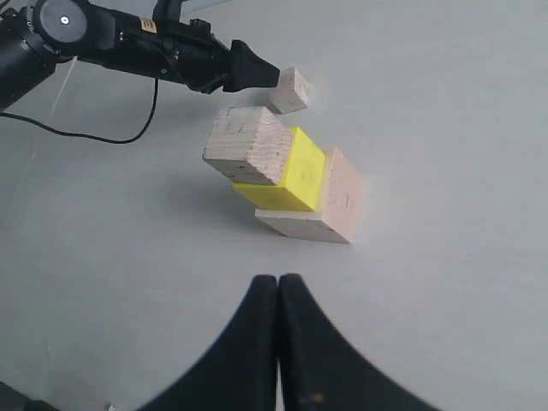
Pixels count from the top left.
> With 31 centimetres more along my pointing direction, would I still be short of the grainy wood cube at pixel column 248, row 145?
No
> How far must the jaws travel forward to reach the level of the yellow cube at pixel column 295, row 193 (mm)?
244 millimetres or so.
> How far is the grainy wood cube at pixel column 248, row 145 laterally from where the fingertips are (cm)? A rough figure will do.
Just about 2 centimetres left.
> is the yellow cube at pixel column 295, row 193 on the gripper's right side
Yes
